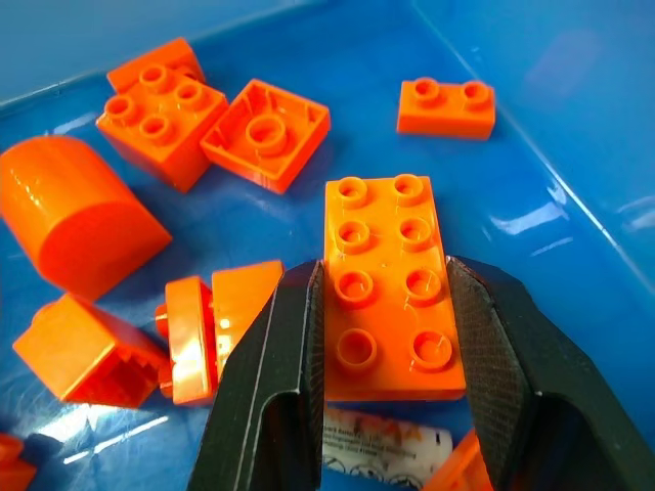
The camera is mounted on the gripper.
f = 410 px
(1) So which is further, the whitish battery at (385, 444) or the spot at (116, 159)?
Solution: spot at (116, 159)
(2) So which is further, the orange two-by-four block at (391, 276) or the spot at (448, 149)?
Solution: spot at (448, 149)
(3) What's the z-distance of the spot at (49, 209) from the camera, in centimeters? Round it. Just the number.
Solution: 10
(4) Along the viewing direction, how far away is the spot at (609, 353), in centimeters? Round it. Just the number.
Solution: 11
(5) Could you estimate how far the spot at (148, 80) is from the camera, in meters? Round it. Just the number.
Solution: 0.13
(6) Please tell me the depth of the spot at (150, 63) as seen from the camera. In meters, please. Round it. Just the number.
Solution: 0.13
